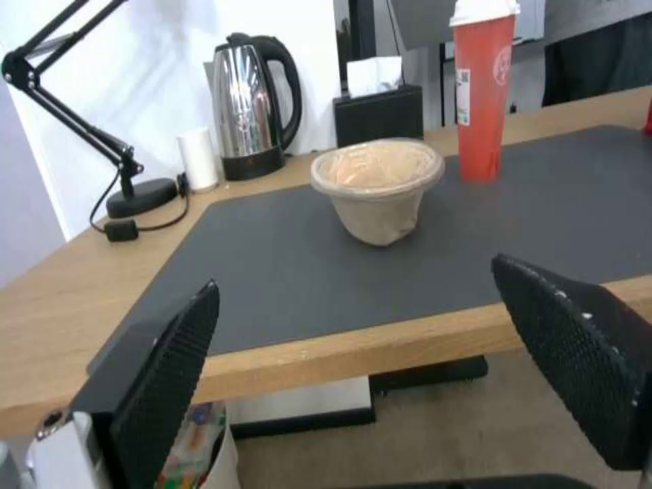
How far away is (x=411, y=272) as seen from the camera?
341 millimetres

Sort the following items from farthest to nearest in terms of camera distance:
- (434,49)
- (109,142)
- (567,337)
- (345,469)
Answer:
(434,49)
(345,469)
(109,142)
(567,337)

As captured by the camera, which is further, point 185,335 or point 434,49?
point 434,49

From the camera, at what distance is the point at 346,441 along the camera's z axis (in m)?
1.217

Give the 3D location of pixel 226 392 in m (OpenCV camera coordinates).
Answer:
(-0.082, 0.088, 0.276)

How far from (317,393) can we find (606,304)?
125.8 cm

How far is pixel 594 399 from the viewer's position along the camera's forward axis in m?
0.080

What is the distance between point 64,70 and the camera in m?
0.840

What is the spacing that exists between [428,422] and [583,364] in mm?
1283

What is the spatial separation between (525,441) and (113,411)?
137.5cm

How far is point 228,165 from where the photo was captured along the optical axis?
0.770m

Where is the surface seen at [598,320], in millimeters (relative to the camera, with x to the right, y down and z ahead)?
(66, 12, 80)

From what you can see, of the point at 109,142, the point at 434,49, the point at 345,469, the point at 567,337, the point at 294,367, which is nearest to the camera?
the point at 567,337

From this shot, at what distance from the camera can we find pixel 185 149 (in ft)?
2.346

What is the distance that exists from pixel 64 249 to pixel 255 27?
55.0cm

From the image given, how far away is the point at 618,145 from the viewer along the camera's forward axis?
1.764ft

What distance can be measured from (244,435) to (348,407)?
41.1 cm

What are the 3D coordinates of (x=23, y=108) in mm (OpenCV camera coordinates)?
(-789, -283, 864)

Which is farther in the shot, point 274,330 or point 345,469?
point 345,469

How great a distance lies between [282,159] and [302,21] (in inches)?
10.08

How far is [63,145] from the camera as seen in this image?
89.6cm

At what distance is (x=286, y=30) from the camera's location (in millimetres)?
810

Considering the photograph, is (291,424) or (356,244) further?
(291,424)
